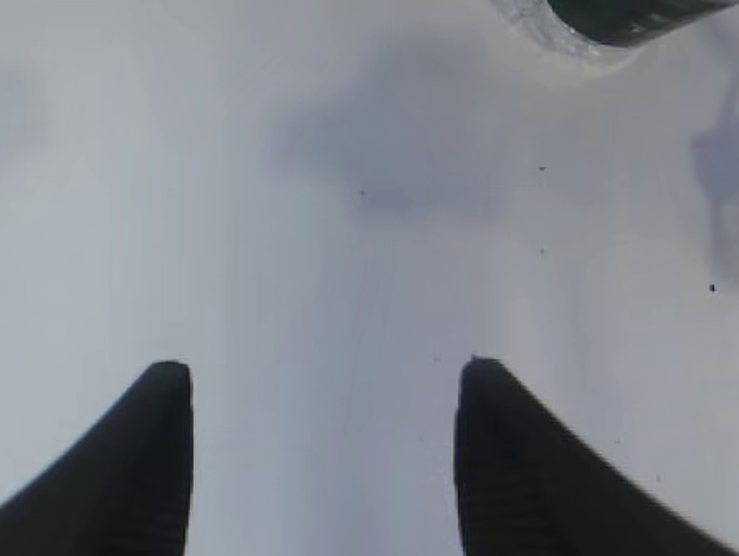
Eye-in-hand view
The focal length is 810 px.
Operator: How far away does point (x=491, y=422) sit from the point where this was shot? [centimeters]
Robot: 10.1 cm.
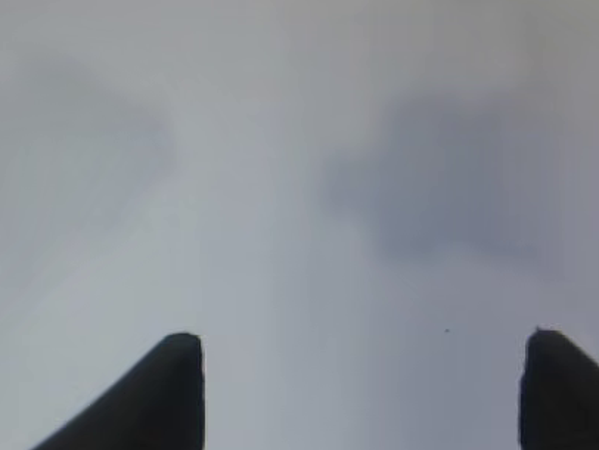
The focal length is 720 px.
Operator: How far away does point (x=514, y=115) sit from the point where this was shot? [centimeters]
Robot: 29.4 cm.
